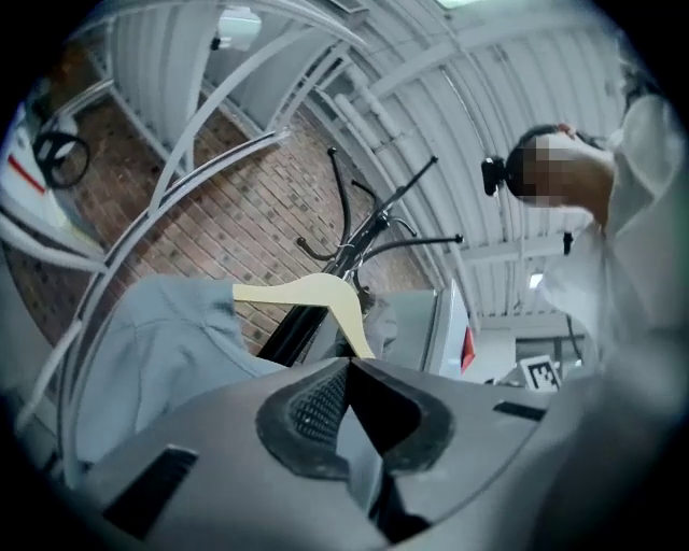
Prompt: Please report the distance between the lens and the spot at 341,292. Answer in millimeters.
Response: About 224mm

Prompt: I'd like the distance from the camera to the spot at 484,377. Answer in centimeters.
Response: About 164.3cm

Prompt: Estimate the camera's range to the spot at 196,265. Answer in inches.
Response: About 19.6in

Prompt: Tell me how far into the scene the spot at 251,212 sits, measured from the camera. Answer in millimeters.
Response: About 657mm

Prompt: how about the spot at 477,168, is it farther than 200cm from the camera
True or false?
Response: False

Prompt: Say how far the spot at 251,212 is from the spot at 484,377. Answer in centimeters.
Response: About 308.2cm

